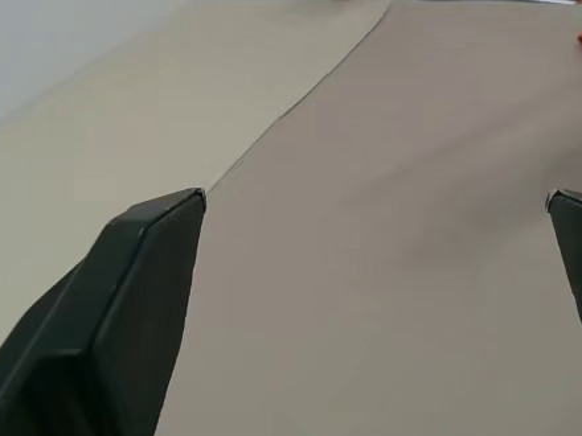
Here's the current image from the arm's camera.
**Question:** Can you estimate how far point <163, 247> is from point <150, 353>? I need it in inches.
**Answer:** 0.6 inches

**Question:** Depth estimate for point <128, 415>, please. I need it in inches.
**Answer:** 2.8 inches

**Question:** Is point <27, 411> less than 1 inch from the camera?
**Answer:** no

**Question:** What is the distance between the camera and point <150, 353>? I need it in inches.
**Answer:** 3.0 inches

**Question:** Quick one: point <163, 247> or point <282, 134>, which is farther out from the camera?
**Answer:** point <282, 134>

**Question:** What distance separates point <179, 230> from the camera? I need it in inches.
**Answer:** 3.5 inches

